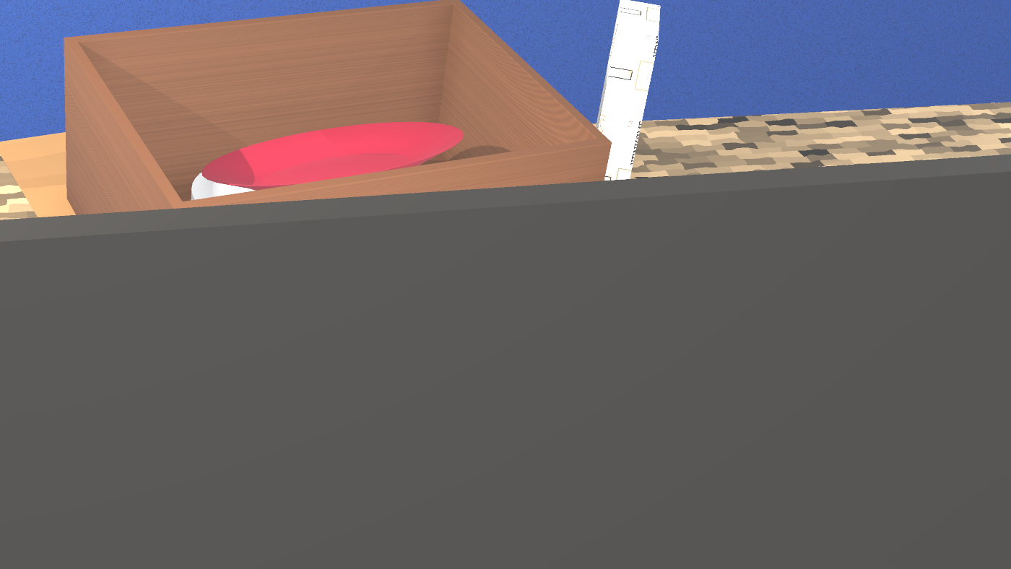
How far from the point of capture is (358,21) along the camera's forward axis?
5.160ft

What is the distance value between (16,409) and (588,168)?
677 millimetres

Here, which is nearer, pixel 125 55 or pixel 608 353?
pixel 608 353

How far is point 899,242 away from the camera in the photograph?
3.324 feet

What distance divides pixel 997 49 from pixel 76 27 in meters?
1.319

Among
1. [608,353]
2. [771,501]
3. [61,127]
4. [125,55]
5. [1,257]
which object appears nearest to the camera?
[1,257]

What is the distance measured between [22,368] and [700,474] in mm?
457

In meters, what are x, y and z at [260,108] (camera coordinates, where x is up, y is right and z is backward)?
(0.172, -0.240, -1.574)

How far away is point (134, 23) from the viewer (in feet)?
6.176

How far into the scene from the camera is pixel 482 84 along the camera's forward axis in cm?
159.2

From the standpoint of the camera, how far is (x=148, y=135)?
153.0 centimetres

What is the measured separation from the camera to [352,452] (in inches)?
37.78

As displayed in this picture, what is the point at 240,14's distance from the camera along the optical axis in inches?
75.64

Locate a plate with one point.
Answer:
[332, 154]

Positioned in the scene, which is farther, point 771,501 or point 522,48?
point 522,48

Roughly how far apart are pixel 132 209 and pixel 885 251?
64.1 centimetres

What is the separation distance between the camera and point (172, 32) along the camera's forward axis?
148.1 cm

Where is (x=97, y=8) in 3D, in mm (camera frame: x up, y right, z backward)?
(319, -471, -1856)
